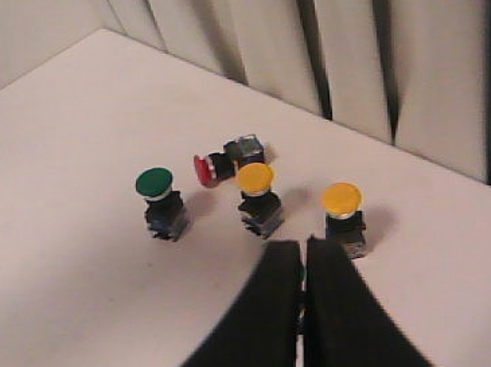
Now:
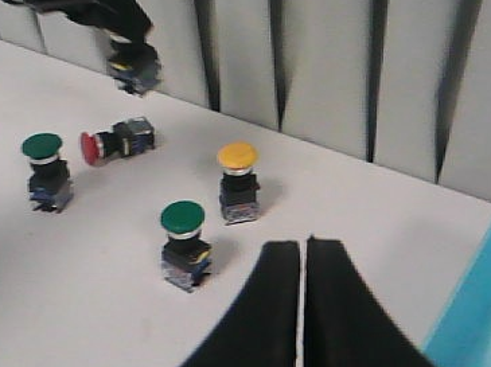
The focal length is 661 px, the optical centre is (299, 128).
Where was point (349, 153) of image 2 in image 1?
[467, 174]
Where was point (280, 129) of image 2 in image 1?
[393, 143]
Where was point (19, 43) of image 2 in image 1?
[142, 40]
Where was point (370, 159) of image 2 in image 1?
[490, 182]
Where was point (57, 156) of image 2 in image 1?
[169, 190]
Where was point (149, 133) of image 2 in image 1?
[259, 153]
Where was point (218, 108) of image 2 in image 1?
[330, 116]
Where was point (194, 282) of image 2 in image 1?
hidden
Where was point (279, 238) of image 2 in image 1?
[386, 279]
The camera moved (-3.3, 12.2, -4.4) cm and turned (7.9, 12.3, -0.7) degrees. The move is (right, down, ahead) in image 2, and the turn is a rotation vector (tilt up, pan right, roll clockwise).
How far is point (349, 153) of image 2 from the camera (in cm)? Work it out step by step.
Match in image 1: (467, 174)
Lens distortion: small
Corrected for the turn = (467, 174) rotated by (-7.9, -12.3, 0.7) degrees = (322, 266)
Shift in y = 266 - 153 = 113 px
Pixels from centre = 266 - 128 = 138 px
Depth = (focal length × move down - pixels from centre × move ahead) / shift = (661 × 12.2 - 138 × (-4.4)) / 113 = (8064.2 - (-607.2)) / 113 = 8671.4 / 113 = 76.7 cm
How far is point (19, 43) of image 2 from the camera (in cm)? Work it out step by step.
Match in image 1: (142, 40)
Lens distortion: small
Corrected for the turn = (142, 40) rotated by (-7.9, -12.3, 0.7) degrees = (-16, 126)
Shift in y = 126 - 43 = 83 px
Pixels from centre = 126 - 128 = -2 px
Depth = (focal length × move down - pixels from centre × move ahead) / shift = (661 × 12.2 - (-2) × (-4.4)) / 83 = (8064.2 - 8.8) / 83 = 8055.4 / 83 = 97.1 cm
